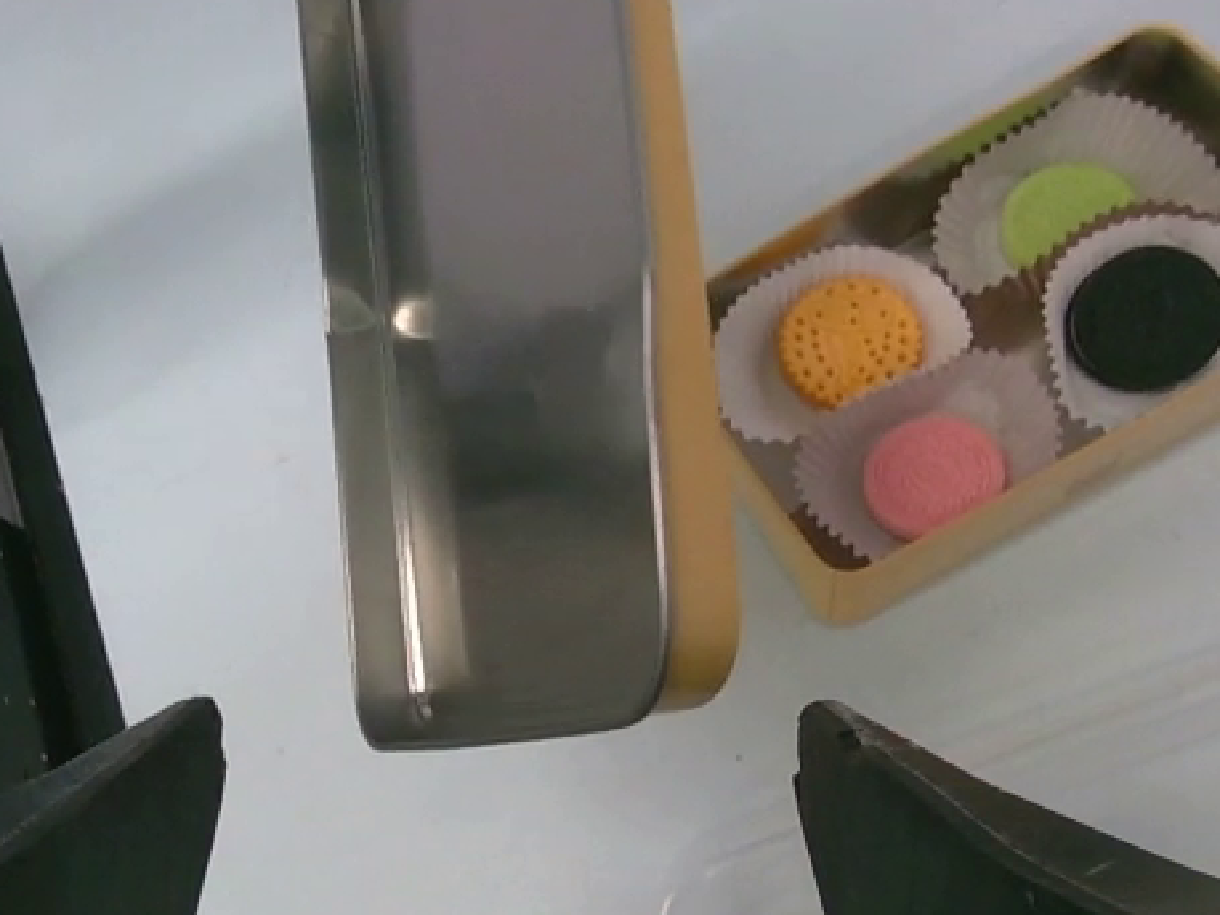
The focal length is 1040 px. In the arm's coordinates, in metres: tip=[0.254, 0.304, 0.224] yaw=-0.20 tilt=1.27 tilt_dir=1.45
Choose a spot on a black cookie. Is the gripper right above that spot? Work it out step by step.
Black cookie: at (1149, 317)
Where the gripper would land: (666, 882)
Error right in the image ≈ 0.168 m
Error up in the image ≈ 0.165 m
Image right, in the arm's axes = (cos(yaw), sin(yaw)) = (cos(-0.20), sin(-0.20)) = (0.980, -0.199)
Image up, in the arm's axes = (-sin(yaw), cos(yaw)) = (0.199, 0.980)
Move = error right × image right + error up × image up = 0.168 × (0.980, -0.199) + 0.165 × (0.199, 0.980) = (0.197, 0.128) m
Goal = tip + move = (0.254, 0.304) + (0.197, 0.128) = (0.451, 0.432) m
Distance to move = √(0.197² + 0.128²) = 0.235 m
Lined up (within 0.02 m)? 0.235 ≥ 0.02, so no
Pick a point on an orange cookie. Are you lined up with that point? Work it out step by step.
Orange cookie: at (849, 339)
Where the gripper would land: (666, 882)
Error right in the image ≈ 0.077 m
Error up in the image ≈ 0.176 m
Image right, in the arm's axes = (cos(yaw), sin(yaw)) = (cos(-0.20), sin(-0.20)) = (0.980, -0.199)
Image up, in the arm's axes = (-sin(yaw), cos(yaw)) = (0.199, 0.980)
Move = error right × image right + error up × image up = 0.077 × (0.980, -0.199) + 0.176 × (0.199, 0.980) = (0.110, 0.157) m
Goal = tip + move = (0.254, 0.304) + (0.110, 0.157) = (0.364, 0.461) m
Distance to move = √(0.110² + 0.157²) = 0.192 m
Lined up (within 0.02 m)? 0.192 ≥ 0.02, so no
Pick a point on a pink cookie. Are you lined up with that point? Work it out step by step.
Pink cookie: at (936, 466)
Where the gripper would land: (666, 882)
Error right in the image ≈ 0.099 m
Error up in the image ≈ 0.126 m
Image right, in the arm's axes = (cos(yaw), sin(yaw)) = (cos(-0.20), sin(-0.20)) = (0.980, -0.199)
Image up, in the arm's axes = (-sin(yaw), cos(yaw)) = (0.199, 0.980)
Move = error right × image right + error up × image up = 0.099 × (0.980, -0.199) + 0.126 × (0.199, 0.980) = (0.122, 0.104) m
Goal = tip + move = (0.254, 0.304) + (0.122, 0.104) = (0.376, 0.408) m
Distance to move = √(0.122² + 0.104²) = 0.160 m
Lined up (within 0.02 m)? 0.160 ≥ 0.02, so no
